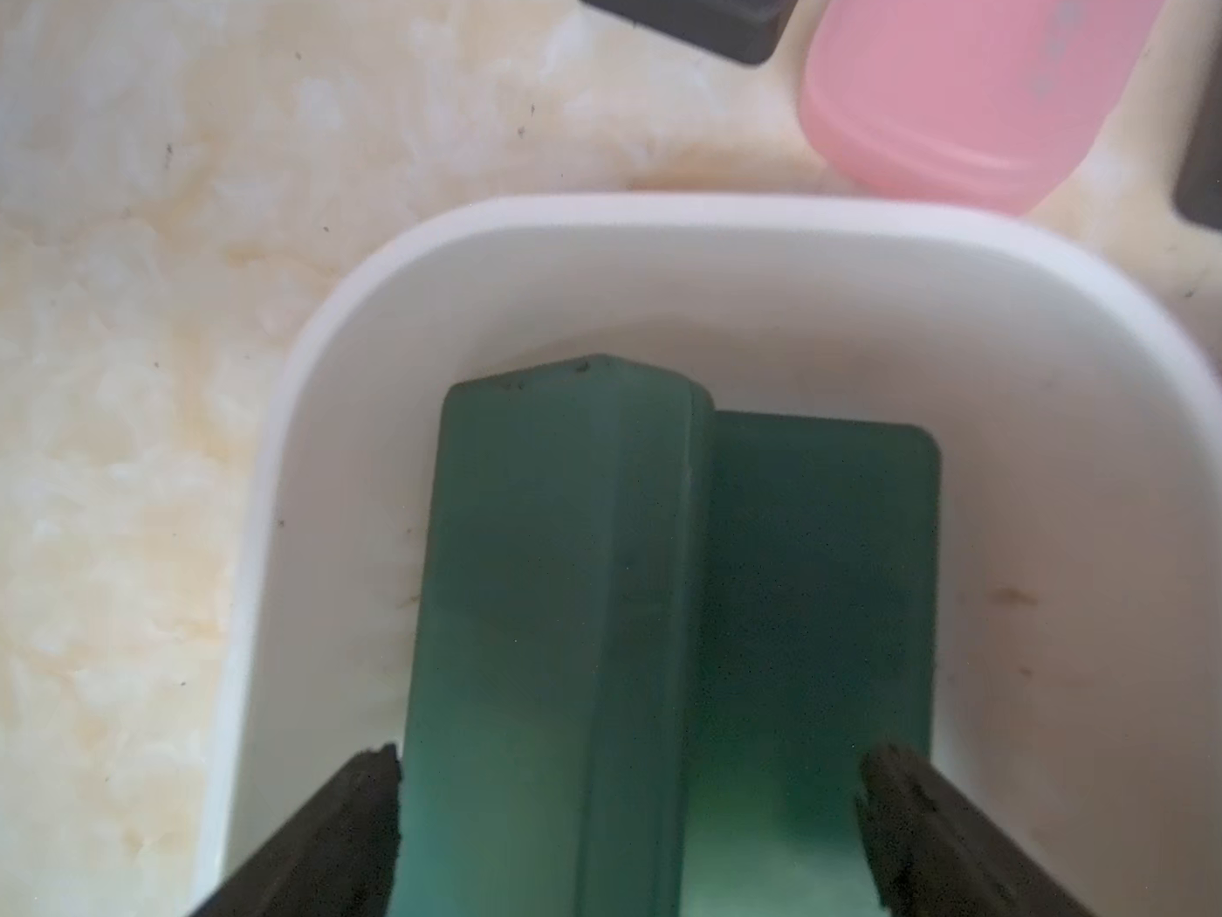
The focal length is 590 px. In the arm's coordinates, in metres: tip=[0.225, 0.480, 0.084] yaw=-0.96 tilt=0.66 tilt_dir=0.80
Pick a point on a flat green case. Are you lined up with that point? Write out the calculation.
Flat green case: at (813, 582)
Spot straight below the gripper: (675, 715)
Offset right in the image ≈ 0.032 m
Offset up in the image ≈ 0.033 m
Image right, in the arm's axes = (cos(yaw), sin(yaw)) = (cos(-0.96), sin(-0.96)) = (0.574, -0.819)
Image up, in the arm's axes = (-sin(yaw), cos(yaw)) = (0.819, 0.574)
Move = offset right · image right + offset up · image up = 0.032 · (0.574, -0.819) + 0.033 · (0.819, 0.574) = (0.045, -0.007) m
New position = tip + move = (0.225, 0.480) + (0.045, -0.007) = (0.270, 0.473) m
Distance to move = √(0.045² + (-0.007)²) = 0.046 m
Lined up (within 0.02 m)? 0.046 ≥ 0.02, so no
